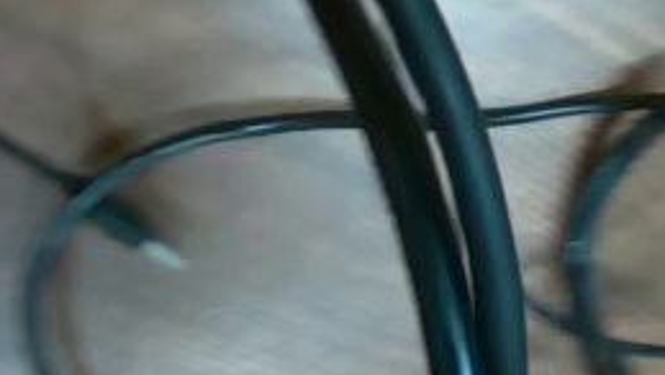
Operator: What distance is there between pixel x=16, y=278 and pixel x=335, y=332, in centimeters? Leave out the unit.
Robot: 8.7
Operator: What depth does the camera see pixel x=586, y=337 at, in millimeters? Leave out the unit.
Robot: 263
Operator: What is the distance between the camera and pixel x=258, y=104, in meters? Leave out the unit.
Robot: 0.240
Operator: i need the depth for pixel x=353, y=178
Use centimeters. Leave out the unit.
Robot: 24.7
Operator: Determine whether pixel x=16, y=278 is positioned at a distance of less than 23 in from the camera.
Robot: Yes
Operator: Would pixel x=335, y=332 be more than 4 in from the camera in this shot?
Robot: Yes
